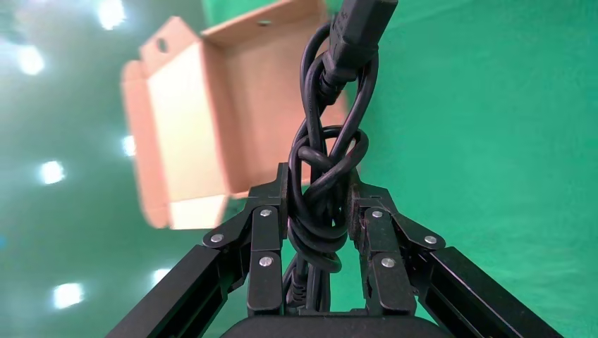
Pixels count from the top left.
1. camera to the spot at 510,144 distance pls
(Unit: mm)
355
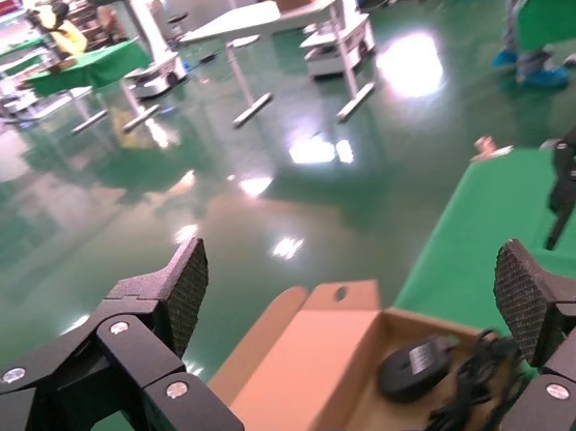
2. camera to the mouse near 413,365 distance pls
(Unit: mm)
525
